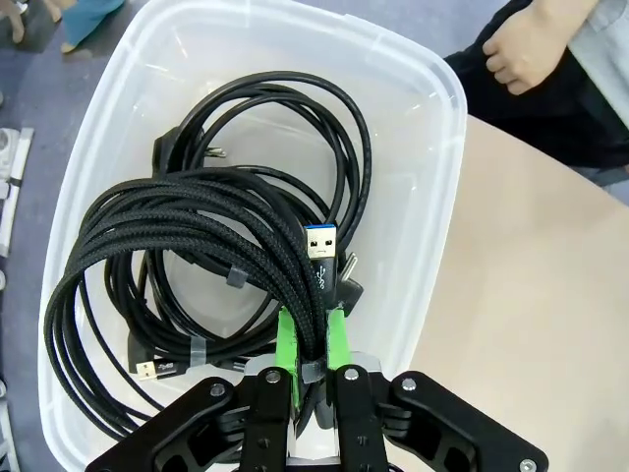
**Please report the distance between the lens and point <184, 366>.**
~220 millimetres

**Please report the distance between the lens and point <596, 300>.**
~349 millimetres

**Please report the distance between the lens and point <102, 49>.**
~1052 millimetres

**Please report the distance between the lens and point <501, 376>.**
~331 millimetres

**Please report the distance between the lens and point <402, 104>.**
~229 millimetres

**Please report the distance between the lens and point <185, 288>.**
~272 millimetres

